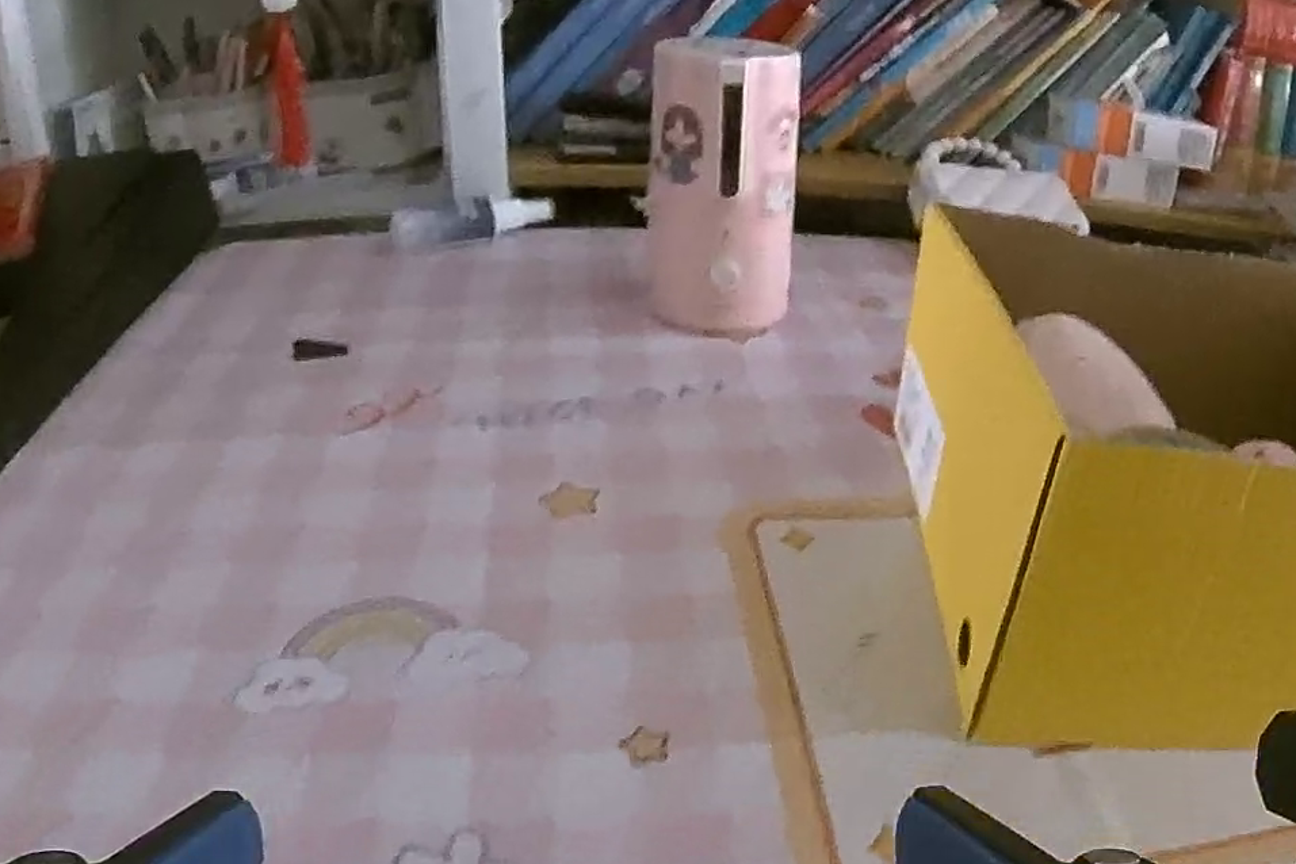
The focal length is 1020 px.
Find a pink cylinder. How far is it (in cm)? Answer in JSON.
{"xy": [725, 100], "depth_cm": 48.8}
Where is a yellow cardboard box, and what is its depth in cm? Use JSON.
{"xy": [1123, 595], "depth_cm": 27.4}
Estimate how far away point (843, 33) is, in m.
0.71
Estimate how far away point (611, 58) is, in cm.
73.4
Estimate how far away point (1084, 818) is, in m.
0.29
